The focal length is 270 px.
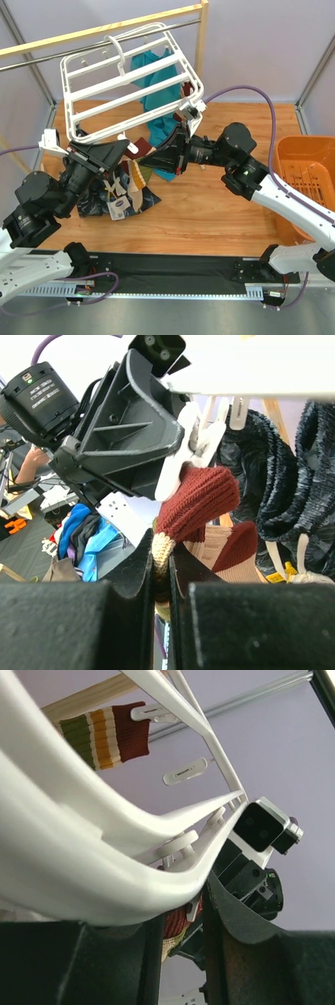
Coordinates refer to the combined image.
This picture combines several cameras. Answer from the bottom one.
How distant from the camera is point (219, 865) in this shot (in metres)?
0.245

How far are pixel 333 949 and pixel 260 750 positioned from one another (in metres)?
0.919

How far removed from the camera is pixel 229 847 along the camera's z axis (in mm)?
250

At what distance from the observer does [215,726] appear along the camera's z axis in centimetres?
90.4

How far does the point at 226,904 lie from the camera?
0.094 m

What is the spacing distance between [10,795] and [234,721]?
3.143 ft

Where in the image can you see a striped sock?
(108,734)

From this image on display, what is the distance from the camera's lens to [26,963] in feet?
0.103

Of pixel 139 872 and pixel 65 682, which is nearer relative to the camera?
pixel 139 872

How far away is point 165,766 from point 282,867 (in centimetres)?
50.8

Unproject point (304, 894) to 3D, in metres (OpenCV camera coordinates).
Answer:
(0.390, 0.163, 0.750)

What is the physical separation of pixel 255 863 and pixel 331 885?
634 millimetres

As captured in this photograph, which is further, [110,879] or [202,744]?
[202,744]

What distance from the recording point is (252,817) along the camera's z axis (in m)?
0.258

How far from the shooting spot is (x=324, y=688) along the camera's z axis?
2316mm

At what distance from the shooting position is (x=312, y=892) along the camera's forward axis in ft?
2.443

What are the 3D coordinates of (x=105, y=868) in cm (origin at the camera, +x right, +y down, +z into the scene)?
(-1.4, 0.7, 6.0)
